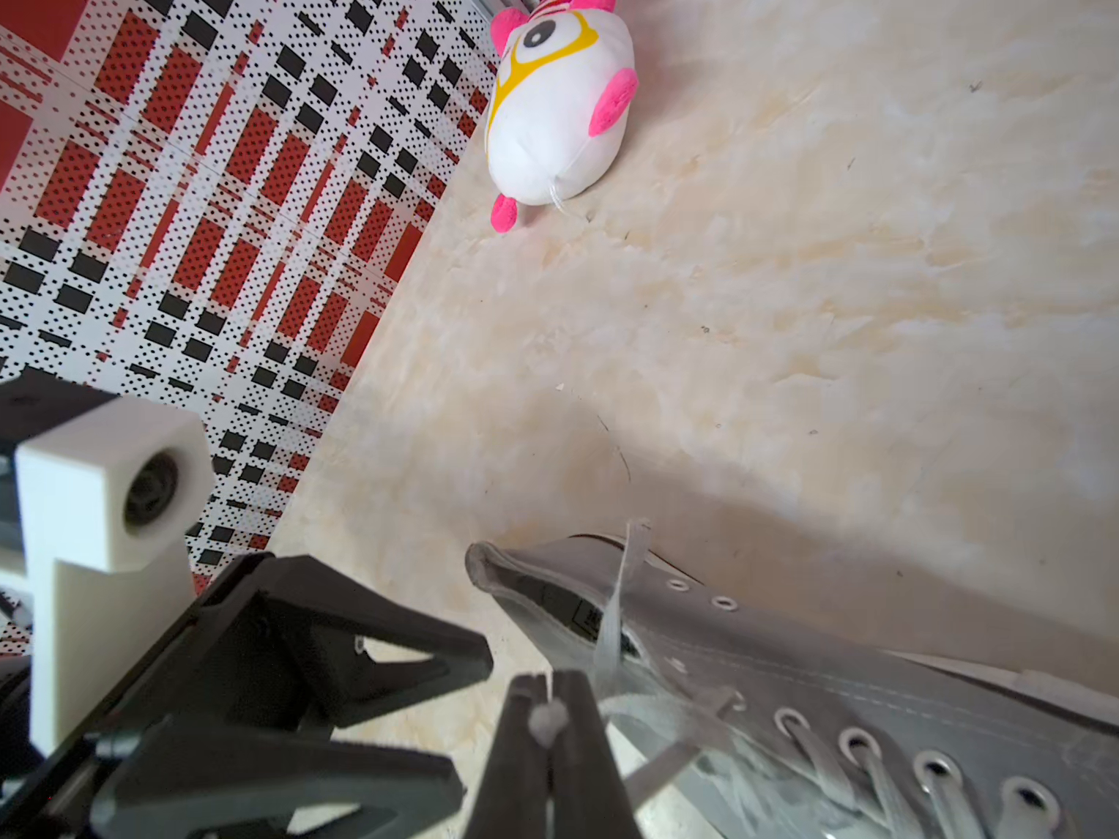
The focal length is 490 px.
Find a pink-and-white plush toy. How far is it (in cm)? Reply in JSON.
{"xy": [565, 77], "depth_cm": 30.2}
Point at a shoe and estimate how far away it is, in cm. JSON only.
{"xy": [858, 761], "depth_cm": 12.1}
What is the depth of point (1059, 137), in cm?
18.2
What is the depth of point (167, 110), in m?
0.450
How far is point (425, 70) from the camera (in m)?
0.562
